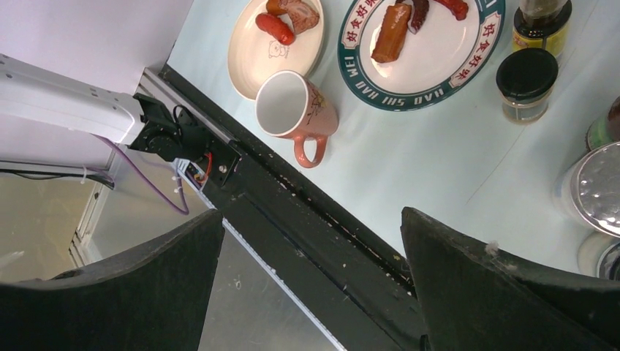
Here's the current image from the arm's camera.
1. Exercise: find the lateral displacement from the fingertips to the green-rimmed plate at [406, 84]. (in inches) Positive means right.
4.6
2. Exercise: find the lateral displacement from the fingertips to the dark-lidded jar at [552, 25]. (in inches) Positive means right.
7.1
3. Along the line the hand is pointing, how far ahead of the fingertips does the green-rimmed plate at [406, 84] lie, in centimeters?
26.0
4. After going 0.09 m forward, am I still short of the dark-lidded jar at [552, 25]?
yep
